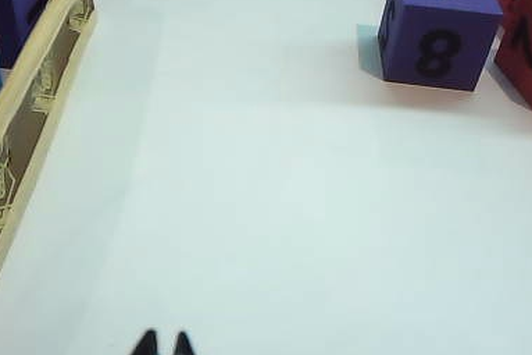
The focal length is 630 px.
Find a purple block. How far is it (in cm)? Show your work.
Pixel: (441, 21)
Endpoints: (383, 19), (494, 32)
Span in the image = √((494 − 383)² + (32 − 19)²) = 112 px
Actual span ≈ 6.0 cm
Distance = focal length × actual span ÷ span in the image = 630 × 6.0 ÷ 112 = 33.8 cm
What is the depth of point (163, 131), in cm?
31.2
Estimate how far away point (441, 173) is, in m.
0.301
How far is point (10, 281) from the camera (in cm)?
24.0
